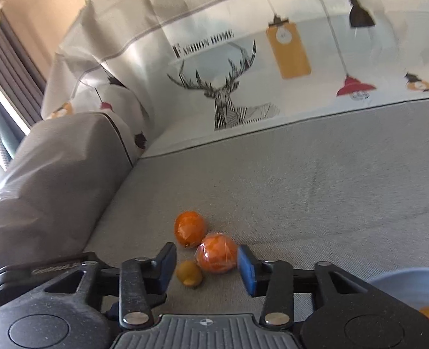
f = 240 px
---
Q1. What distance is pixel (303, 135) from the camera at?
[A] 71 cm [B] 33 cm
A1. B

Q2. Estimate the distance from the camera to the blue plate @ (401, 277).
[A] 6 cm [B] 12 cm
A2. B

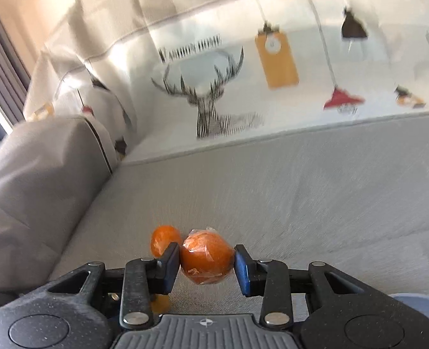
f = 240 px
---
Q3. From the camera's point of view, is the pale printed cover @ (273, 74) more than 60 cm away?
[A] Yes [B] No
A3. B

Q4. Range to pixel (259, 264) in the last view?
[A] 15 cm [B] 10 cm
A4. B

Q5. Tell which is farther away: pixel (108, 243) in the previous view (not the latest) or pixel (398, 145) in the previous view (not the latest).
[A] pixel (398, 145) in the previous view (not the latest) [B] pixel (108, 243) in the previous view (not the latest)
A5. B

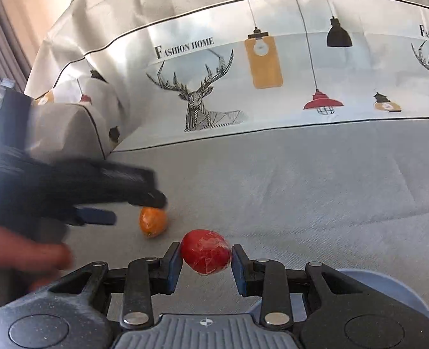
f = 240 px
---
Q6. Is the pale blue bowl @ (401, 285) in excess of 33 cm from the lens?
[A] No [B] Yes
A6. A

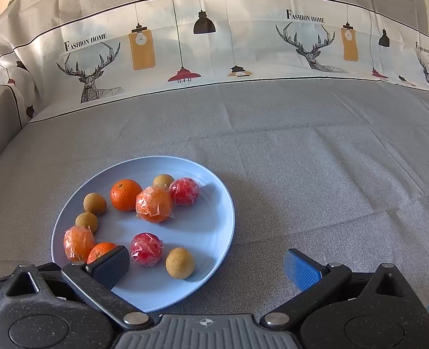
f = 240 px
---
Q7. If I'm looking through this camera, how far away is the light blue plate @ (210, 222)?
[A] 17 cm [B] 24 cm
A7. B

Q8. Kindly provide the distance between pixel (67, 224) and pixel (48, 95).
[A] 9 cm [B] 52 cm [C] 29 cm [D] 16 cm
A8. B

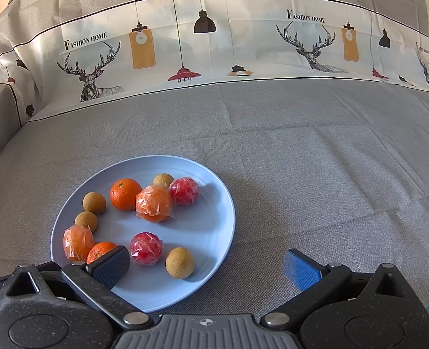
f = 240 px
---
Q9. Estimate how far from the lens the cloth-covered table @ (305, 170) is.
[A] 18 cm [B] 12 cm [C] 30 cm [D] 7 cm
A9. C

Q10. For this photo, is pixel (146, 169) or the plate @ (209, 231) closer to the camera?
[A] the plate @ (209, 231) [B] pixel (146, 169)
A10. A

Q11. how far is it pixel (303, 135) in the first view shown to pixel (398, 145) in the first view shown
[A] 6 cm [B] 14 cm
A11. B

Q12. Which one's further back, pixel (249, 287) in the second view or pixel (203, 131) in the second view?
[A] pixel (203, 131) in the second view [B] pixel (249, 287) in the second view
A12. A

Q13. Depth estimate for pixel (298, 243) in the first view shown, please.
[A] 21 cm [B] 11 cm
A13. A

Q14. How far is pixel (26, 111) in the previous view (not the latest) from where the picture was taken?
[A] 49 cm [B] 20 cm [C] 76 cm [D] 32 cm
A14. A

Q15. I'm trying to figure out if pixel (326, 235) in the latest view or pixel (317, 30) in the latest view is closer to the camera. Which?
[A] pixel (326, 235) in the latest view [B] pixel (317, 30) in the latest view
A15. A

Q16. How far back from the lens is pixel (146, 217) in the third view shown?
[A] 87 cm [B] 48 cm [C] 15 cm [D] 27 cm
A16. D

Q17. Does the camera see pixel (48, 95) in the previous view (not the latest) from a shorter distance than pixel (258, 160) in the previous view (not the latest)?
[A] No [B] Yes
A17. A

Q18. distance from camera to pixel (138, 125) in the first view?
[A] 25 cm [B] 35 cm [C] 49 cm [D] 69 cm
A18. C

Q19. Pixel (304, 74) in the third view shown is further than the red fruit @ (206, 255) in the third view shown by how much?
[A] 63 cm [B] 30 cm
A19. B

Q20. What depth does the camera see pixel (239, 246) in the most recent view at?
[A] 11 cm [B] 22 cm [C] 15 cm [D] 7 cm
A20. B

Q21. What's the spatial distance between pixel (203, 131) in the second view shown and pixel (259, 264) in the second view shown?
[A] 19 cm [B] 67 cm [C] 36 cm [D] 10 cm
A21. C

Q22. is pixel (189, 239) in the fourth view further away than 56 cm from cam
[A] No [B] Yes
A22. A

